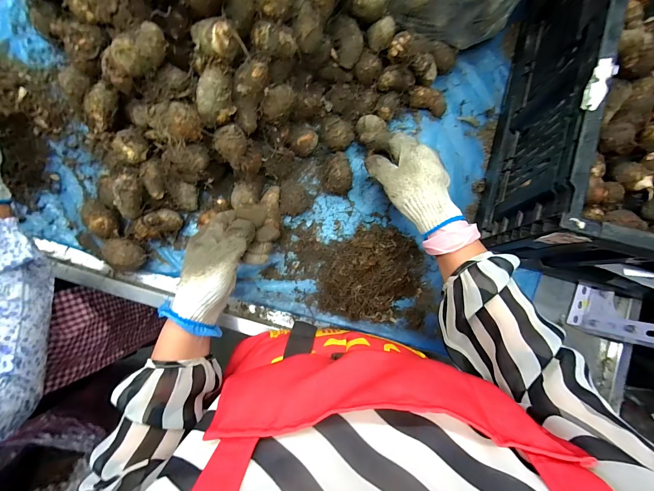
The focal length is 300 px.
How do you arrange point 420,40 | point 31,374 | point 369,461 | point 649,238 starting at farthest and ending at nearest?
point 420,40 > point 31,374 > point 649,238 > point 369,461

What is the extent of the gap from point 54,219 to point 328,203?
0.420 metres

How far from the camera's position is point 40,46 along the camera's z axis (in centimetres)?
47.1

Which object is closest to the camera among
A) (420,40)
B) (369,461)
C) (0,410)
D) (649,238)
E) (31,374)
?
(369,461)

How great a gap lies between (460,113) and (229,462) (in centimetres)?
55.2

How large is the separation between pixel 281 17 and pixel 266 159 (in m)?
0.165

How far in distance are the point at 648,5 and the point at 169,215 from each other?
792 mm

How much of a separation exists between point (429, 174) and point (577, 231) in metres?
0.149

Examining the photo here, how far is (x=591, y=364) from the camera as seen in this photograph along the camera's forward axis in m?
0.480

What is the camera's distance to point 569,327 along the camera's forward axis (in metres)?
0.481

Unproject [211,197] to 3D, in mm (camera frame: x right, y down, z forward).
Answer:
(-183, -77, 469)

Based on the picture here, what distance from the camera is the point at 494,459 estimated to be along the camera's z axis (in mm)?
173

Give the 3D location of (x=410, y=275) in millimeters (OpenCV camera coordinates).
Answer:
(128, 46, 458)

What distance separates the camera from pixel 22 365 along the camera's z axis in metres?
0.307

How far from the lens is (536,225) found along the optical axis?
304 millimetres

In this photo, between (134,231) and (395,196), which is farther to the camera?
(134,231)

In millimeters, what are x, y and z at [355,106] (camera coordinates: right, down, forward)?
(44, -215, 460)

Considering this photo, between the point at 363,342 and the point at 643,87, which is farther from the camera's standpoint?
the point at 643,87

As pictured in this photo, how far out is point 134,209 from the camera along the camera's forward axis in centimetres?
40.4

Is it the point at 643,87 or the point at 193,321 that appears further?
the point at 643,87

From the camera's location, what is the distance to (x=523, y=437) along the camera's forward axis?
187 millimetres

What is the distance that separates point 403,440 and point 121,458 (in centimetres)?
27.2

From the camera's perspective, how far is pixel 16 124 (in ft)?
1.417
